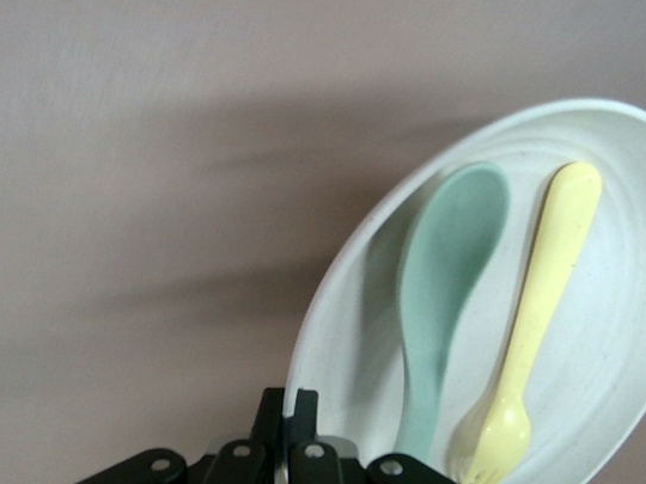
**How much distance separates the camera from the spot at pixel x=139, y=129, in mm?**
Around 230 millimetres.

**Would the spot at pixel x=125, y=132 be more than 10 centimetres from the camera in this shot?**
Yes.

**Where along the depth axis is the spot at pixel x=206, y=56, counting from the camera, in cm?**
Around 22.7 centimetres.

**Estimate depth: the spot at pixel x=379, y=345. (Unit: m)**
Around 0.172 metres.

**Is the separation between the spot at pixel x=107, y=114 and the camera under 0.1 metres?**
No.

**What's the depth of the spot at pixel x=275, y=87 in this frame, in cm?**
Around 23.7 centimetres.

